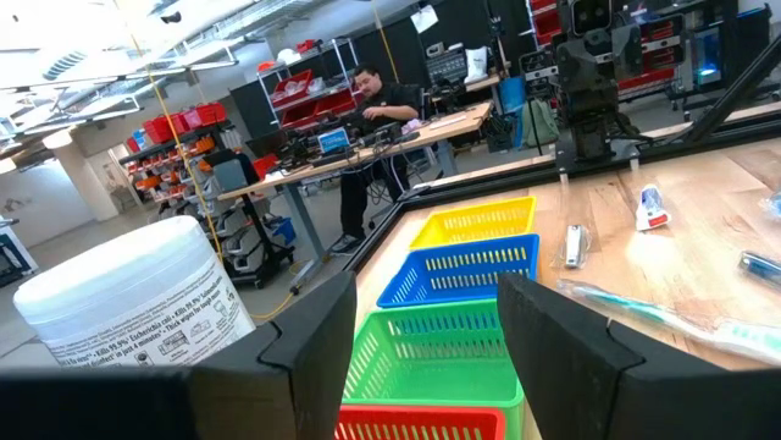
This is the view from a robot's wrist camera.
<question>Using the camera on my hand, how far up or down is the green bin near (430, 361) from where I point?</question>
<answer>down by 19.3 cm</answer>
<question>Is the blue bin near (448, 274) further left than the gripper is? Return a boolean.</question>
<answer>false</answer>
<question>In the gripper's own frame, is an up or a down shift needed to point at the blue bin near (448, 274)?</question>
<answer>down</answer>
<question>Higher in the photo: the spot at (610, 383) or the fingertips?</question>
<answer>the fingertips</answer>
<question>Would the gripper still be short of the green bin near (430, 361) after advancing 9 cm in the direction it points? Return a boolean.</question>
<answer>true</answer>
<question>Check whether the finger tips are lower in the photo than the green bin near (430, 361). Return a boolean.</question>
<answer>false</answer>
